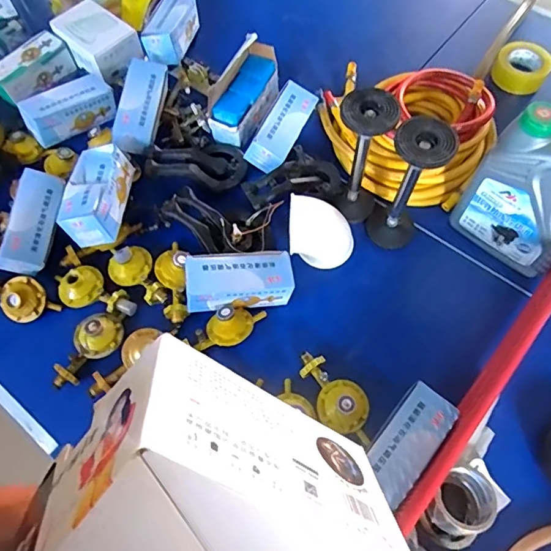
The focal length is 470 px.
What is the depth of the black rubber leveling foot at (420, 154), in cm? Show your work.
Edge pixels: (438, 119), (374, 243)
Physical size ≈ 24.6 cm
Size in the image = √((438 − 374)² + (243 − 119)²) = 140 px
Depth = focal length × physical size / size in the image = 470 × 24.6 / 140 = 82.6 cm
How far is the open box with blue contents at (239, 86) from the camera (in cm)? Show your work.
Edge pixels: (273, 47), (214, 140)
Physical size ≈ 24.0 cm
Size in the image = √((273 − 214)² + (140 − 47)²) = 110 px
Depth = focal length × physical size / size in the image = 470 × 24.0 / 110 = 102.5 cm
